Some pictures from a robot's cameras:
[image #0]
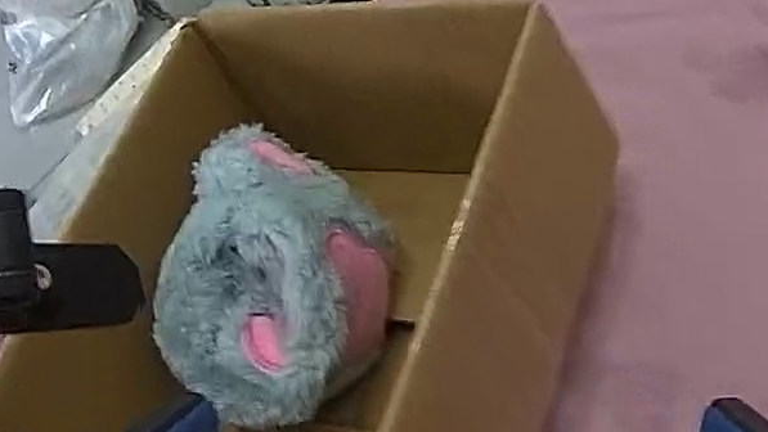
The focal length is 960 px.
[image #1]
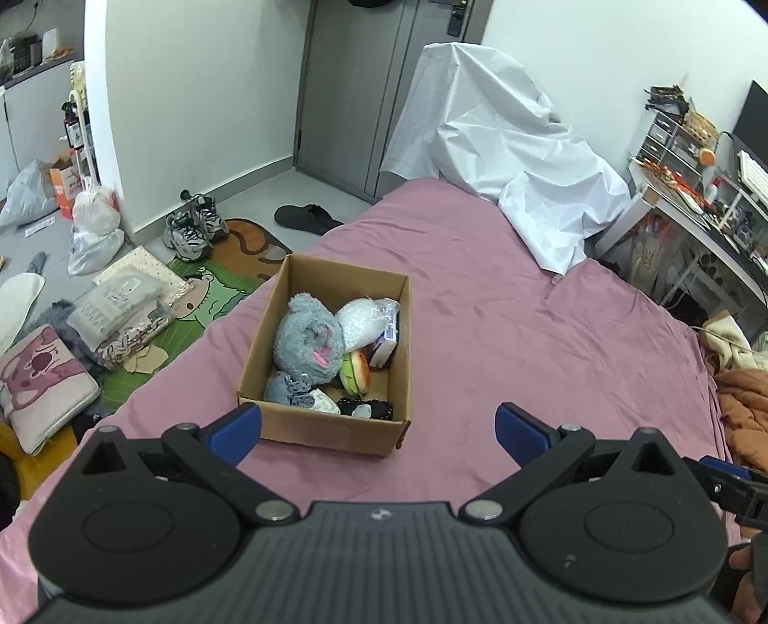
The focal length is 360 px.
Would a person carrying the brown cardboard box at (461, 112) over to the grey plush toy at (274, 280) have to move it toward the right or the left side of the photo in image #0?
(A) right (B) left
B
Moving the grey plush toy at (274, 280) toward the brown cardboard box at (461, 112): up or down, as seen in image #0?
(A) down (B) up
B
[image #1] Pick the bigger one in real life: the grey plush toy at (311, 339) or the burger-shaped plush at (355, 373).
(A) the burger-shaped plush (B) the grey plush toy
B
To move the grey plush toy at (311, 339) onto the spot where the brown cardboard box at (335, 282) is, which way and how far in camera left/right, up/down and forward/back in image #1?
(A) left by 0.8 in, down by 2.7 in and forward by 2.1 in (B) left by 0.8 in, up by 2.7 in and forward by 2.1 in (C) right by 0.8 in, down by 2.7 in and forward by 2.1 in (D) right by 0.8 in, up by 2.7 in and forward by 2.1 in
D
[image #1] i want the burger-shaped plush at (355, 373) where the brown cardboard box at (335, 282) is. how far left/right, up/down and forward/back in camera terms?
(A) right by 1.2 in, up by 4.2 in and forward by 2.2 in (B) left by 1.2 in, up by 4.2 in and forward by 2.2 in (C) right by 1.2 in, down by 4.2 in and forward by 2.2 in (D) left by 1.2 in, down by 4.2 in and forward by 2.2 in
B
